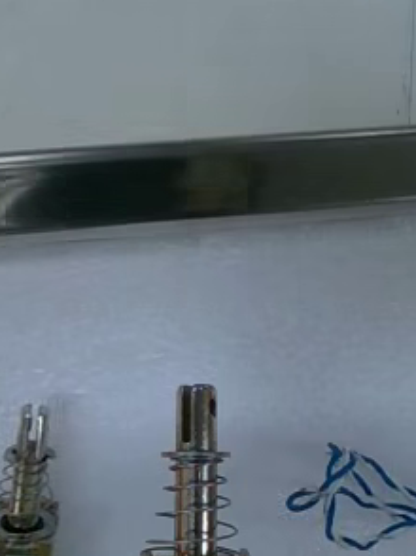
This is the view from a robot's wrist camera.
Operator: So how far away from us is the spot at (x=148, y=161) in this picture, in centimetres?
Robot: ~11.2 centimetres
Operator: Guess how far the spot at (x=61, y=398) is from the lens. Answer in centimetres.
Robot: ~14.8 centimetres
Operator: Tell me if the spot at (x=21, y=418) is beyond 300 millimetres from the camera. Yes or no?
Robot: no
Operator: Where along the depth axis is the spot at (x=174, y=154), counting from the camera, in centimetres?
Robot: ~11.3 centimetres
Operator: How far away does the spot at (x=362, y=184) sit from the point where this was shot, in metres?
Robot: ~0.120 metres
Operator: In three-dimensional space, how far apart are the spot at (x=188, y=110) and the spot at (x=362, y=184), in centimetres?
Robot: ~4.0 centimetres
